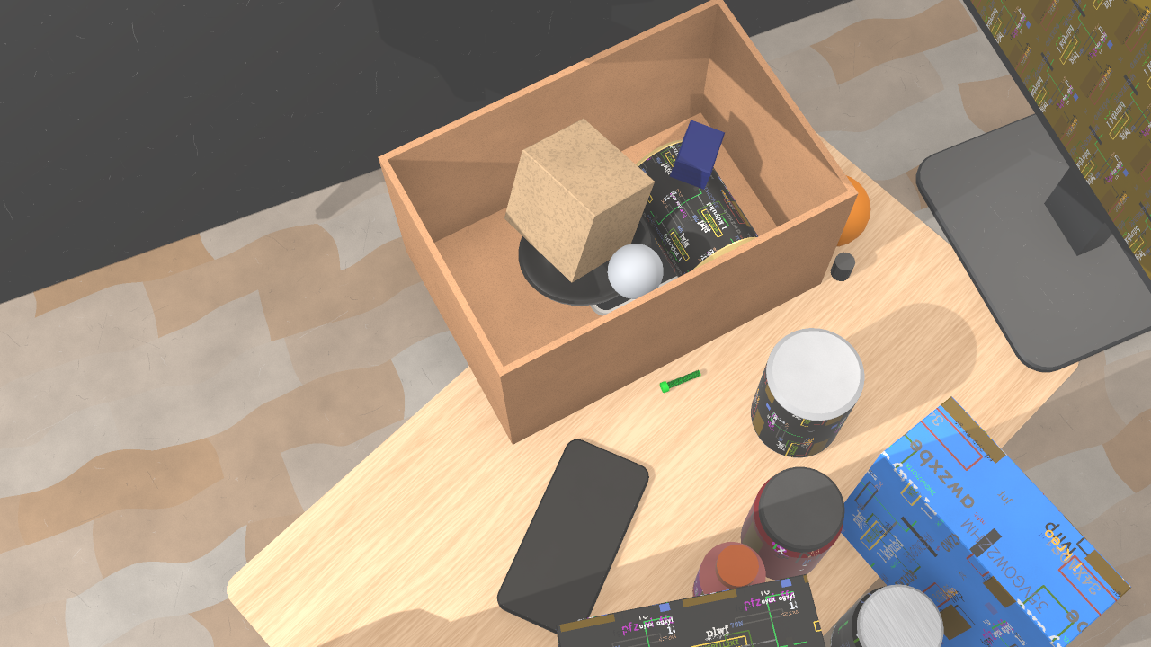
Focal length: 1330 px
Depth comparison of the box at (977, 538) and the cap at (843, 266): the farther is the cap.
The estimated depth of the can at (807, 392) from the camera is 993 millimeters.
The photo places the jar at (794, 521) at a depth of 952 millimeters.
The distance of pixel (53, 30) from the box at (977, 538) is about 833 millimeters.
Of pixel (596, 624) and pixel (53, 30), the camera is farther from pixel (53, 30).
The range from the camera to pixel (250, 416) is 1106 millimeters.
